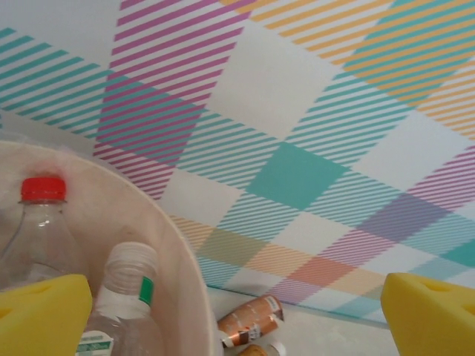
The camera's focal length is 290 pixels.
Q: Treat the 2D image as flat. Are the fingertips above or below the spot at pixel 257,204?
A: below
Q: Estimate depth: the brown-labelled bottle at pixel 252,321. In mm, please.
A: 468 millimetres
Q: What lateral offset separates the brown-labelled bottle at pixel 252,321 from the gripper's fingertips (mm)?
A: 31 millimetres to the right
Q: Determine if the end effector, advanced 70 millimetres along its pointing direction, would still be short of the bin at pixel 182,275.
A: yes
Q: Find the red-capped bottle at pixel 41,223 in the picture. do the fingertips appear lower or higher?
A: lower
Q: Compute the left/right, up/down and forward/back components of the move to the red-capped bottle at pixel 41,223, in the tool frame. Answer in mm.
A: 148 millimetres to the left, 57 millimetres down, 118 millimetres forward
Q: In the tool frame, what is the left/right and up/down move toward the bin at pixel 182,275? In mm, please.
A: 39 millimetres to the left, 90 millimetres down
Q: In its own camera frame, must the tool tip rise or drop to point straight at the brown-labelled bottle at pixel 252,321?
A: down
